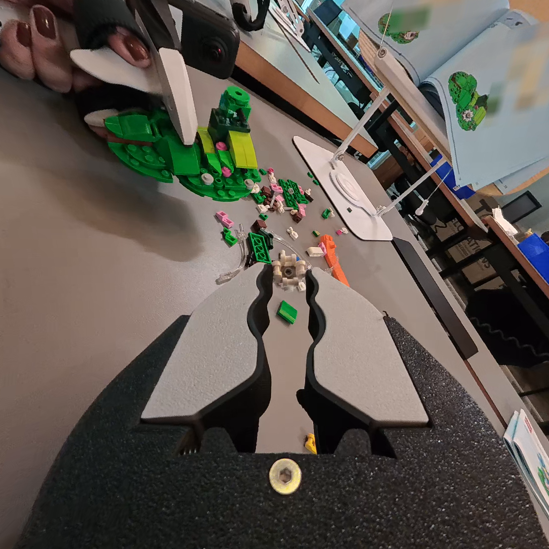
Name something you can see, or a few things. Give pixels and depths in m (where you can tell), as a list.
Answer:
- white stand (345, 191): 0.474 m
- instruction booklet (488, 90)
- model (189, 159): 0.184 m
- grey table (53, 247): 0.150 m
- small green tile (286, 312): 0.219 m

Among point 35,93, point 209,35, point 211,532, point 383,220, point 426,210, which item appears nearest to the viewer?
point 211,532

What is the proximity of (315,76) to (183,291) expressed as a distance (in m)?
0.752

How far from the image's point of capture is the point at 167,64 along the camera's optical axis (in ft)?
0.576

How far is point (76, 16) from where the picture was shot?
0.554ft

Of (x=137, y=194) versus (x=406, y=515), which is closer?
(x=406, y=515)

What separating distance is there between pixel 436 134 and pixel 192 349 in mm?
441

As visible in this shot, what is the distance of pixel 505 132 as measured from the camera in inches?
13.11

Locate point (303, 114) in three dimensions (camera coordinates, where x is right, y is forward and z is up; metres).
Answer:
(0.064, 0.582, 0.330)

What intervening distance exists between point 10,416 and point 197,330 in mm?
85

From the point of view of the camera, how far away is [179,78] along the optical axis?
0.178 meters

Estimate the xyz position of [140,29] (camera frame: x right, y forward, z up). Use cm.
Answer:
(-8.0, 17.7, 14.6)

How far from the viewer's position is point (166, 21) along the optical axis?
0.591 feet

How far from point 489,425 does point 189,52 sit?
33.8cm

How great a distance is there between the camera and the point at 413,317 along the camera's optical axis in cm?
38.2

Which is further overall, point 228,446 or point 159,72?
point 159,72

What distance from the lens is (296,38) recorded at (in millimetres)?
864

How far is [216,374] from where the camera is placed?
0.072m
